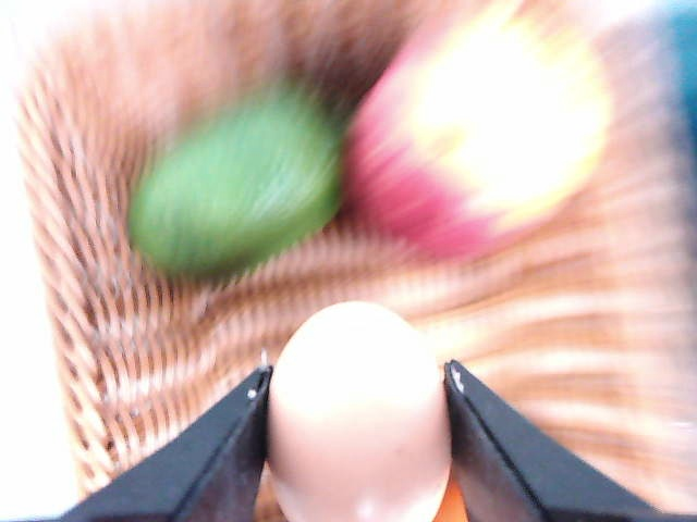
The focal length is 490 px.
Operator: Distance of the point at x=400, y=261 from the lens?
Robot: about 214 mm
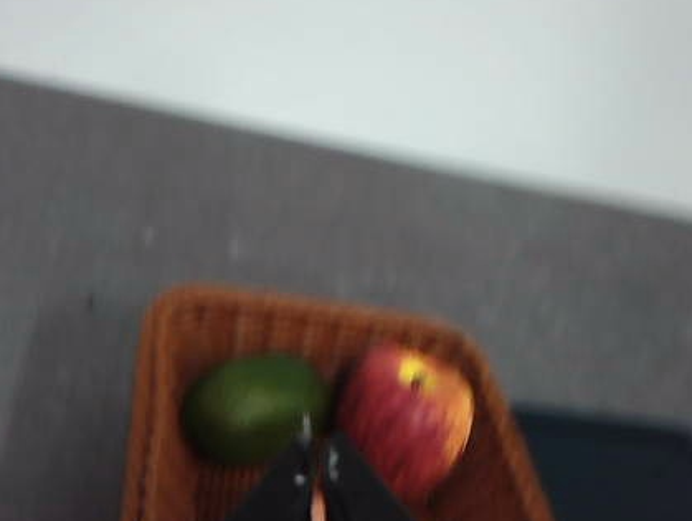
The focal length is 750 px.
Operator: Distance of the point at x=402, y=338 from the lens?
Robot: about 443 mm
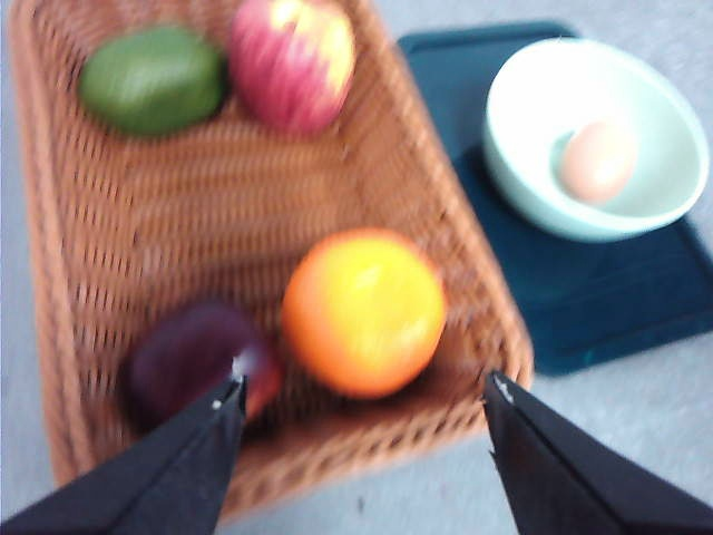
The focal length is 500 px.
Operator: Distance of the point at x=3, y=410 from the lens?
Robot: about 242 mm
